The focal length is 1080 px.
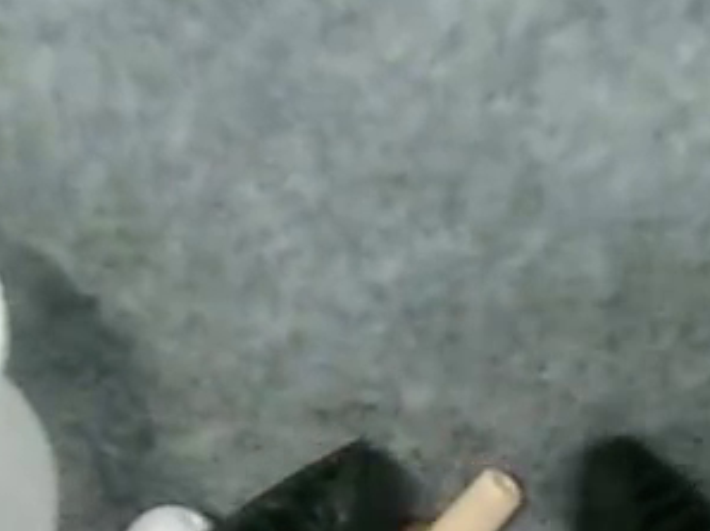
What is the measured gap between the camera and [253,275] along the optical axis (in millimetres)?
107

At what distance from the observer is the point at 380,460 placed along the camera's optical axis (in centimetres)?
11.5

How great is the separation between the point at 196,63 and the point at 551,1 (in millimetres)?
32

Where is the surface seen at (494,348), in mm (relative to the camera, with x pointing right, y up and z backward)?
(14, -8, -106)

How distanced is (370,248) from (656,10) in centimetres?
3.4

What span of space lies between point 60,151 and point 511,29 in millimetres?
43

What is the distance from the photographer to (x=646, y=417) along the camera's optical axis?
0.107 meters

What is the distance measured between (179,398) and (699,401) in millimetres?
53

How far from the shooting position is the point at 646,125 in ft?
0.314

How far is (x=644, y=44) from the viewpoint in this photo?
9.3 centimetres

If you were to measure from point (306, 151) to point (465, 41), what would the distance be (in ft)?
0.058

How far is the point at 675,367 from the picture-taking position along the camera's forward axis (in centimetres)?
10.4

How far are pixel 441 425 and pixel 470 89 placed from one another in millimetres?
35

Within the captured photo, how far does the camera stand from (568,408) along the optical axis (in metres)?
0.108

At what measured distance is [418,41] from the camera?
0.315ft

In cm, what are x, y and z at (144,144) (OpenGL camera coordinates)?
(-1.9, 1.1, -10.3)

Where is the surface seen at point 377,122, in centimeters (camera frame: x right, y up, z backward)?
(0.2, 1.3, -9.9)

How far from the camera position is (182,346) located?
111mm
